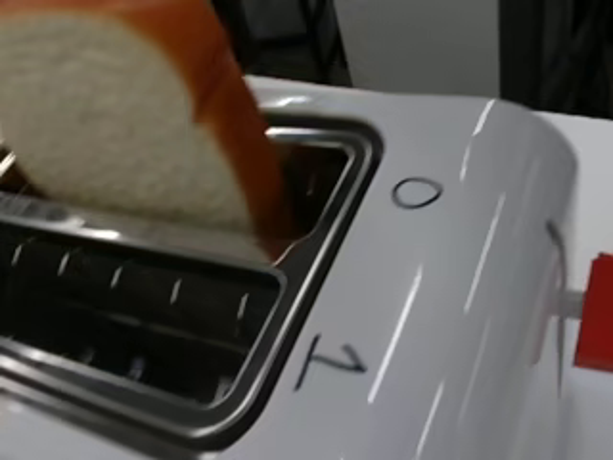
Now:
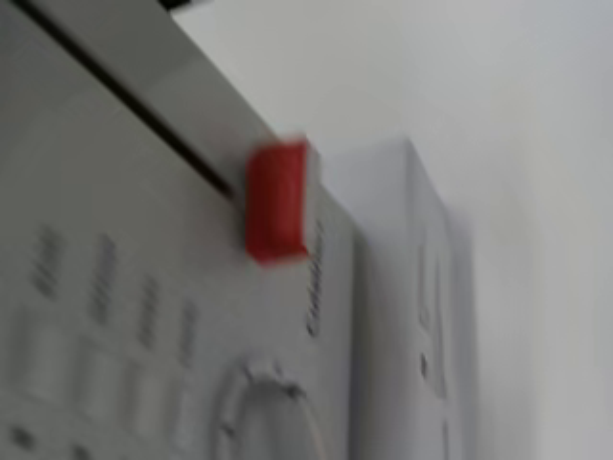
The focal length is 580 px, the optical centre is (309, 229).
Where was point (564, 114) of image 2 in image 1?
out of view
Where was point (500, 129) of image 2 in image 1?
out of view
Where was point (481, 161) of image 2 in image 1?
out of view
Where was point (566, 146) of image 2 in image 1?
out of view
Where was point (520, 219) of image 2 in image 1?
out of view
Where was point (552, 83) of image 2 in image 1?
out of view
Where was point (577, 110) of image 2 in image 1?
out of view
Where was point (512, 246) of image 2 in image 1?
out of view
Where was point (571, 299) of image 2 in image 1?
out of view
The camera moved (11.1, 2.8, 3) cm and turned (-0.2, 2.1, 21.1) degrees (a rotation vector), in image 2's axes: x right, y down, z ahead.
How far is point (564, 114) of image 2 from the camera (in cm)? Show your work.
In image 1: out of view, so can't triangulate
Depth by eye ≈ 30.6 cm
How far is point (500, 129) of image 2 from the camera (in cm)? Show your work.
In image 1: out of view, so can't triangulate
Depth by eye ≈ 32.0 cm
